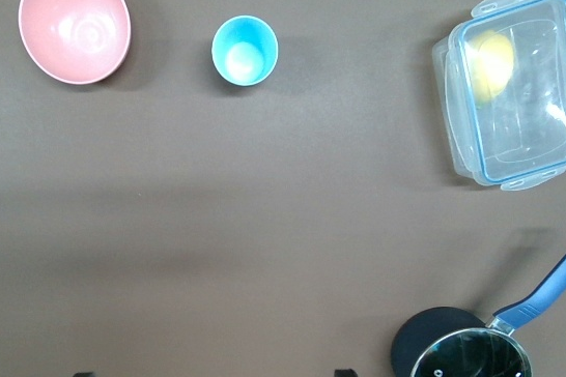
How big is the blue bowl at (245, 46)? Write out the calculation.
Actual size ≈ 8.7 cm
Edges: (244, 16), (244, 85)
Size in the image = 85 - 16 = 69 px
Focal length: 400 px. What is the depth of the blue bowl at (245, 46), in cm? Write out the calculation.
Distance from the camera = focal length · actual size / size in the image = 400 · 8.7 / 69 = 50.4 cm
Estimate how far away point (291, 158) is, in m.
0.572
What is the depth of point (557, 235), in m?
0.594
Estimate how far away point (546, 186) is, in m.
0.578
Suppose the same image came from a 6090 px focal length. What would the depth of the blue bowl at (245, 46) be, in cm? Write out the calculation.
Distance from the camera = focal length · actual size / size in the image = 6090 · 8.7 / 69 = 767.9 cm
